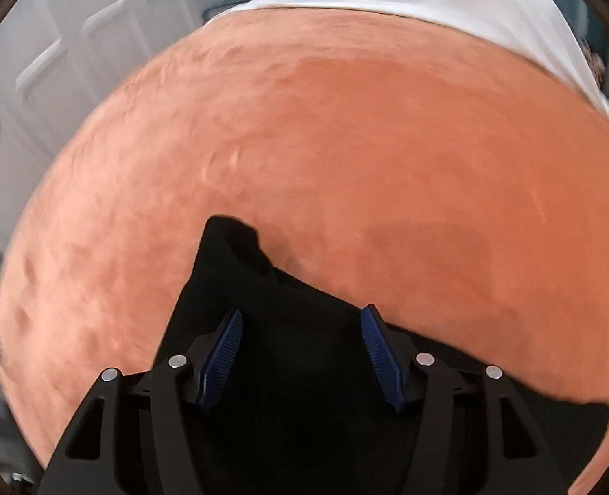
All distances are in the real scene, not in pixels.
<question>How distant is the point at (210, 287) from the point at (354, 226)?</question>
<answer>102 mm</answer>
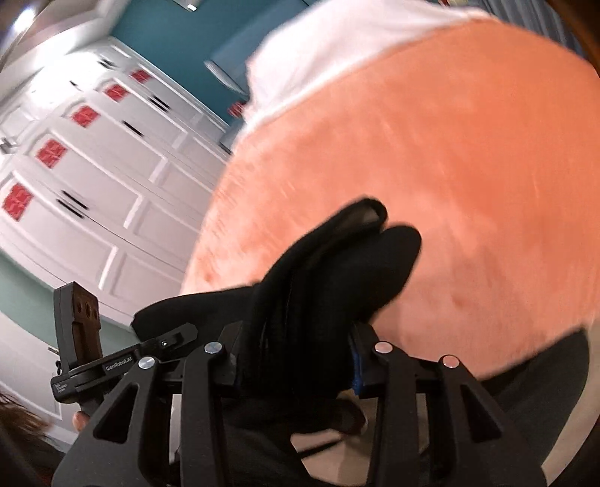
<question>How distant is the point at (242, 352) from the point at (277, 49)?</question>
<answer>1447 mm</answer>
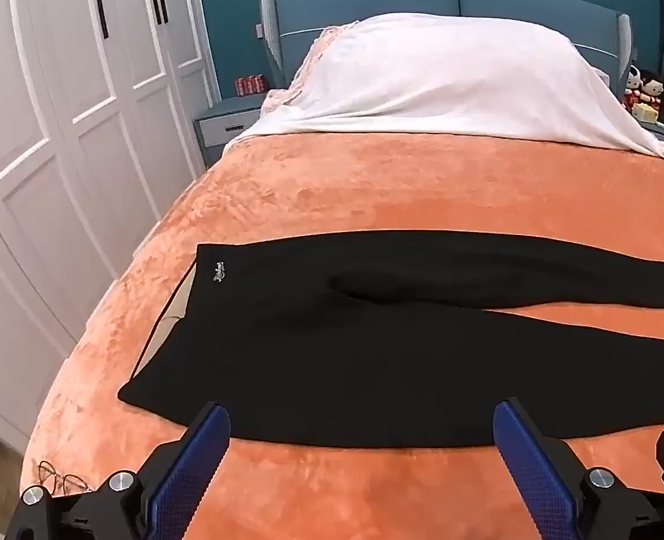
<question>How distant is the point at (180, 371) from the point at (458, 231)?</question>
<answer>482 mm</answer>
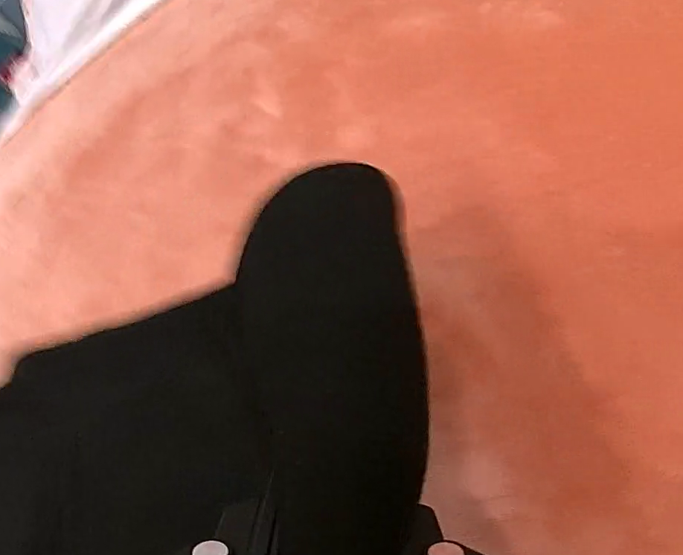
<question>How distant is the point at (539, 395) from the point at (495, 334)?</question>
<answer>31 mm</answer>
